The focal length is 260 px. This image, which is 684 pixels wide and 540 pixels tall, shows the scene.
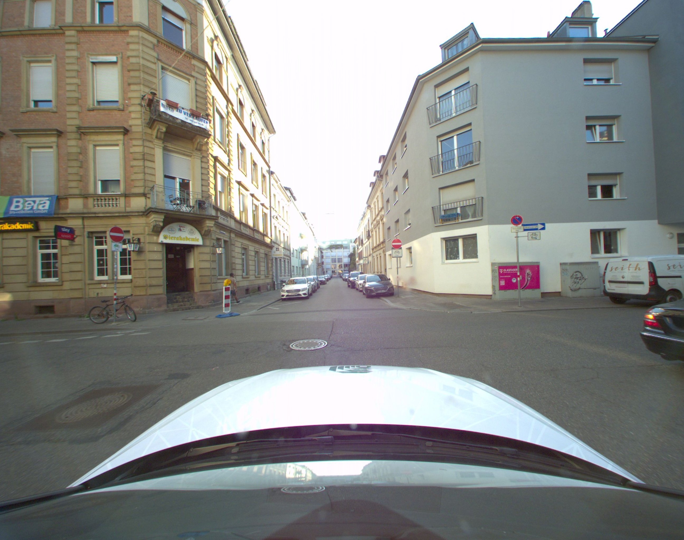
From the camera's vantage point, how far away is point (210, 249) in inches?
521

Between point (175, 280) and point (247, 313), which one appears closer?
point (247, 313)

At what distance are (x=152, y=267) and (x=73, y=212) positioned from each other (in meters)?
4.06

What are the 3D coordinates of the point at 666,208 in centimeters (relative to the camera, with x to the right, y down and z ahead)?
(1479, -272, 1184)

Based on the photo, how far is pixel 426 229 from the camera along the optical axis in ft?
47.4

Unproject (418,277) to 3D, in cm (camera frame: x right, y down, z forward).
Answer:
(459, 56, 1628)

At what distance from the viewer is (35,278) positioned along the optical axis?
11.3 meters

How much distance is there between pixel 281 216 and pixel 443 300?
2428 cm

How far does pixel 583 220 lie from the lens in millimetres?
12006

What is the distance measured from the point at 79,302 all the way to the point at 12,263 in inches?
135

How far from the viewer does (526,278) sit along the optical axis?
11421 millimetres

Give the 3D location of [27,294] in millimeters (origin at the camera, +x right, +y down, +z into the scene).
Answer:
(-14001, 1120, 11227)

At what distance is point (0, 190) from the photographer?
11.2 metres

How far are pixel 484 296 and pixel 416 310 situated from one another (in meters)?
4.25

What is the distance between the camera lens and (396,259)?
72.8 feet

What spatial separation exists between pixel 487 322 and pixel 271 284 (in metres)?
21.4

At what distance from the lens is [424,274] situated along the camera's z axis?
1512 cm

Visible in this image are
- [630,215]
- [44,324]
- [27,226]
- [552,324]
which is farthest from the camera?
[630,215]

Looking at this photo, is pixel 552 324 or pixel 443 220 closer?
pixel 552 324

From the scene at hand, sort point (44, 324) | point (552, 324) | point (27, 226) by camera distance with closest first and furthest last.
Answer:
point (552, 324)
point (44, 324)
point (27, 226)

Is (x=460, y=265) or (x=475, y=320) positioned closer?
(x=475, y=320)

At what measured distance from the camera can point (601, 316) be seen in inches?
297

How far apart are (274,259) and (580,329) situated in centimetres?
2465
